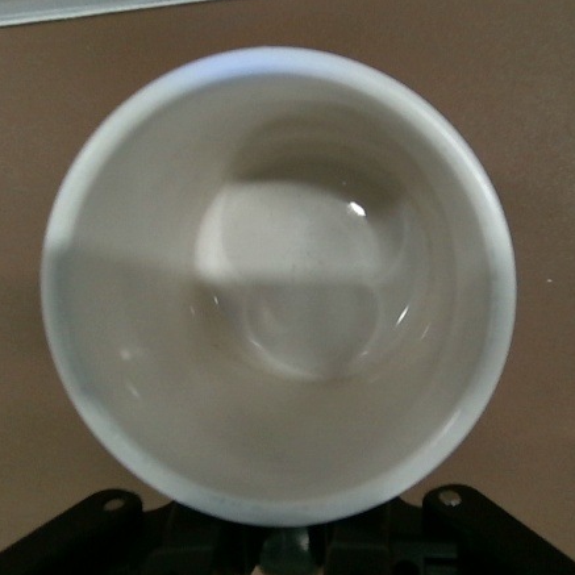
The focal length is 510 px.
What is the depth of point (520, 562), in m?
0.091
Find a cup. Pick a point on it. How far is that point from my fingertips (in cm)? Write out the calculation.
Where the fingertips would meet: at (295, 455), depth ≈ 16.4 cm
Cup: at (278, 275), depth ≈ 17.8 cm
Forward = object depth - fingertip depth = 17.8 - 16.4 = 1.4 cm
Right of the fingertips ≈ -0.7 cm
Down from the fingertips ≈ -5.8 cm
Straight-line distance = sqrt(forward^2 + right^2 + down^2) = sqrt(1.4^2 + (-0.7)^2 + (-5.8)^2) = 6.0 cm
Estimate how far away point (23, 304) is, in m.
0.204
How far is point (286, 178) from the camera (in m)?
0.167
